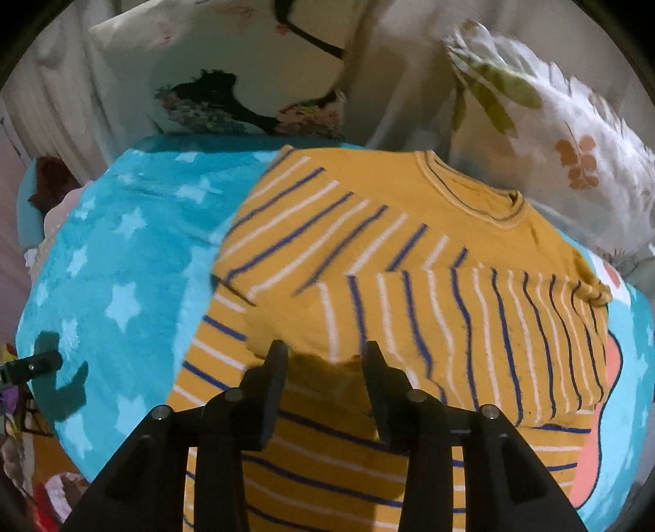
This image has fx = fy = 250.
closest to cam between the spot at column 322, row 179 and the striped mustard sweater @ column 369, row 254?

striped mustard sweater @ column 369, row 254

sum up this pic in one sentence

Black gripper jaws reach toward a mustard striped top that's partly folded on a blue star-patterned blanket, with patterned cushions behind it.

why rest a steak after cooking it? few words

So it keeps its juices

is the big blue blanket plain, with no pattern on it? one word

No

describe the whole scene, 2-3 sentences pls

A mustard top with navy and white stripes lies on a turquoise blanket covered in pale stars, with its sleeves folded across the front. Two light cushions with plant designs lean at the back against pale fabric. Black gripper fingers come in from the bottom, and there's some clutter along the left edge.

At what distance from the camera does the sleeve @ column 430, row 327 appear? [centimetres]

16.2

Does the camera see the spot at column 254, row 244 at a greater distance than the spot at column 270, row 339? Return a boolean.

True

